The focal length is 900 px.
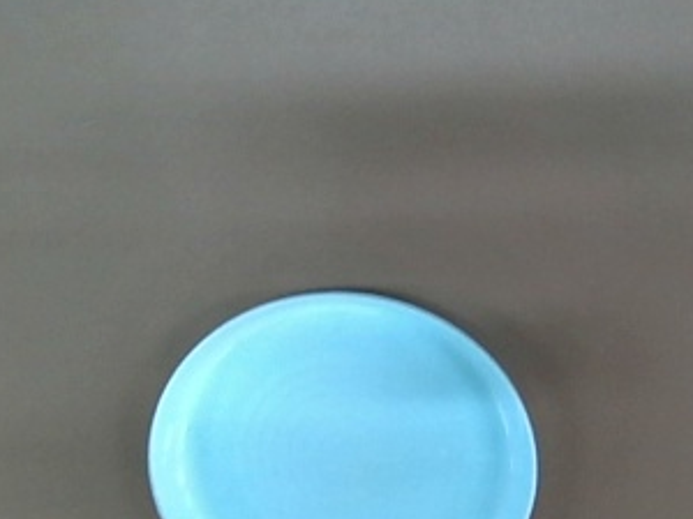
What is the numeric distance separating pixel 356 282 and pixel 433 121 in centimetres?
8.0

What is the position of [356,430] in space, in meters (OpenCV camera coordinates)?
(0.005, 0.083, 0.431)

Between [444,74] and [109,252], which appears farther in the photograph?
[109,252]

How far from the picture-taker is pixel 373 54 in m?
0.385

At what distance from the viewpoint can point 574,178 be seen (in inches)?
15.29

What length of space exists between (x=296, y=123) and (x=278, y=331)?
94 millimetres

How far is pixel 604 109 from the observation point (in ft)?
1.244

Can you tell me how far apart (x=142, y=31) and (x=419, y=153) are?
0.405 ft

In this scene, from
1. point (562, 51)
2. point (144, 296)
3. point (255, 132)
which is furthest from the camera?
point (144, 296)

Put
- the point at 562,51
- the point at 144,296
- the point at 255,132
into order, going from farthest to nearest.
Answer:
the point at 144,296
the point at 255,132
the point at 562,51

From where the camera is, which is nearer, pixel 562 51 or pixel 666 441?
pixel 562 51

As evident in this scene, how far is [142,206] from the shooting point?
0.414 m

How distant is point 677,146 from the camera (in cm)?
37.9

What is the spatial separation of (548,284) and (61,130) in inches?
8.74

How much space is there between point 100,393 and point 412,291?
0.523 ft

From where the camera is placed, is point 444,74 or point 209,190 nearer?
point 444,74

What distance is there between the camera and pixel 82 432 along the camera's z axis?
450 mm

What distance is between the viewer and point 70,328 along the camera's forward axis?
434 mm

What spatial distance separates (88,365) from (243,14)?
0.178m

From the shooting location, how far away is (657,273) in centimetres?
39.5

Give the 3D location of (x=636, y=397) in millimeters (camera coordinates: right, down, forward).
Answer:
(139, 66, 412)

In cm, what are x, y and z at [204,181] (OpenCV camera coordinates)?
(-6.1, -3.3, 40.8)

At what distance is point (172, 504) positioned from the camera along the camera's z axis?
0.440 metres
